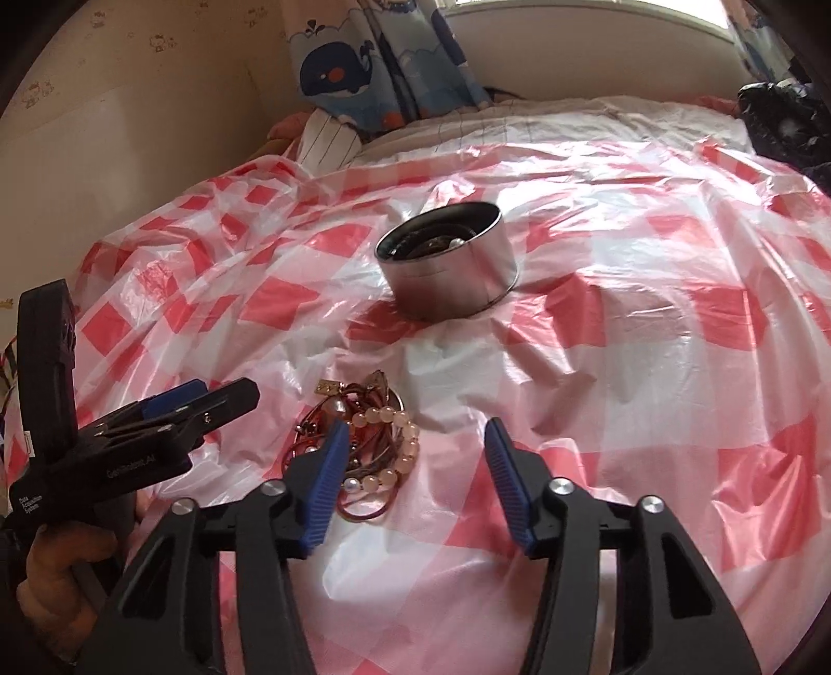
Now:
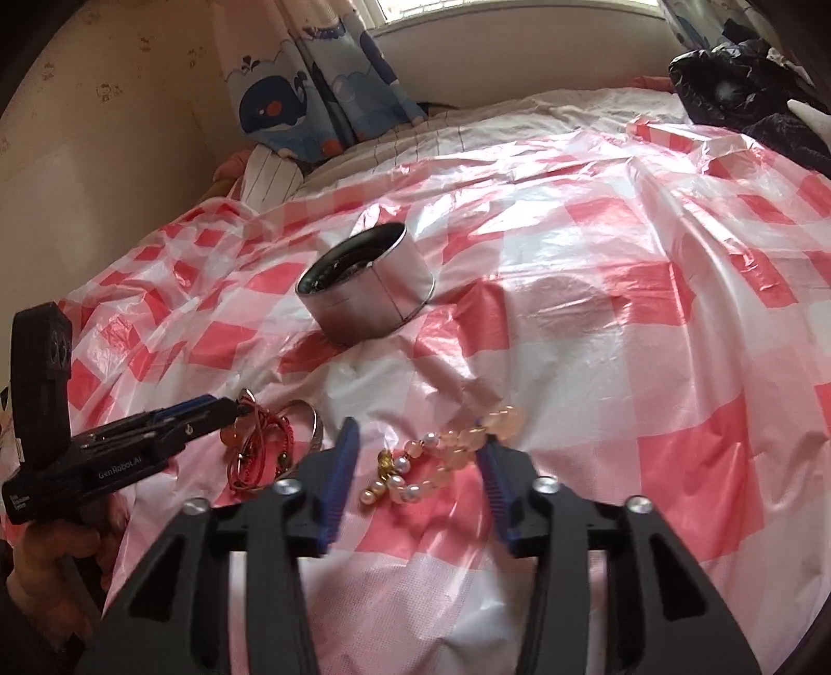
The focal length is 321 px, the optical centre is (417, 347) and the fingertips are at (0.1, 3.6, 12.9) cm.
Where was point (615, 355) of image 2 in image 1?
[699, 368]
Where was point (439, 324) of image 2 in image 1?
[531, 313]
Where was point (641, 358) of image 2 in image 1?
[721, 373]
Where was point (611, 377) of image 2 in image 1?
[697, 387]
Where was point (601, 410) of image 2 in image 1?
[690, 417]
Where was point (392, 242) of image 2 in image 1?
[488, 222]
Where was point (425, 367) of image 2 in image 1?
[520, 355]
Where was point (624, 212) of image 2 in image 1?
[700, 232]
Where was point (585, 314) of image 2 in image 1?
[674, 325]
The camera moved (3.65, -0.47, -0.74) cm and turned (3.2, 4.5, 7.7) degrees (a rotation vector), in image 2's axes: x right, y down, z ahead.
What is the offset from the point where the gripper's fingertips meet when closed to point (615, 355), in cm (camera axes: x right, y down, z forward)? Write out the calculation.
Match in image 1: (699, 368)
Lens distortion: too large to triangulate
Depth ≈ 12.3 cm
Right of the camera ≈ 8.8 cm
Down from the camera ≈ 0.4 cm
From the fingertips = (right, down, depth) − fingertips = (8.8, 0.4, 12.3) − (0.1, 3.6, 12.9) = (8.7, -3.2, -0.6) cm
Is that point where the fingertips would close? no
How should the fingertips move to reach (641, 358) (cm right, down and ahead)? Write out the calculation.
Match in image 1: (721, 373)
Lens distortion: too large to triangulate
Depth ≈ 11.6 cm
Right of the camera ≈ 9.8 cm
Down from the camera ≈ 0.5 cm
From the fingertips = (right, down, depth) − fingertips = (9.8, 0.5, 11.6) − (0.1, 3.6, 12.9) = (9.7, -3.1, -1.3) cm
Is that point where the fingertips would close? no
